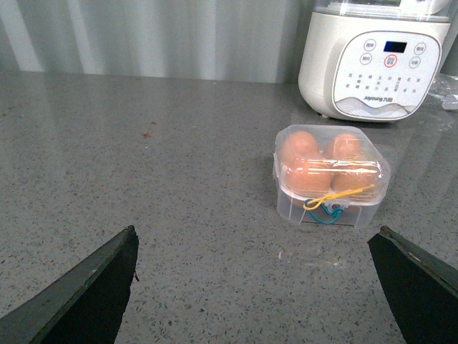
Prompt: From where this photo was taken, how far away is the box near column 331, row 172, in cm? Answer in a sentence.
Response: The box near column 331, row 172 is at a depth of 24.9cm.

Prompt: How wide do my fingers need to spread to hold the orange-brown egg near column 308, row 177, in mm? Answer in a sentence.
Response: The real-world width of the orange-brown egg near column 308, row 177 is close to 39mm.

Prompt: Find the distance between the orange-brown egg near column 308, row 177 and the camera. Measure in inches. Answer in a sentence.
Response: The orange-brown egg near column 308, row 177 appears at a camera distance of 9.8in.

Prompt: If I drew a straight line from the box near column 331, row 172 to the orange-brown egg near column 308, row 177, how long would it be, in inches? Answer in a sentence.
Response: The segment joining the box near column 331, row 172 and the orange-brown egg near column 308, row 177 has a length of 0.8in.

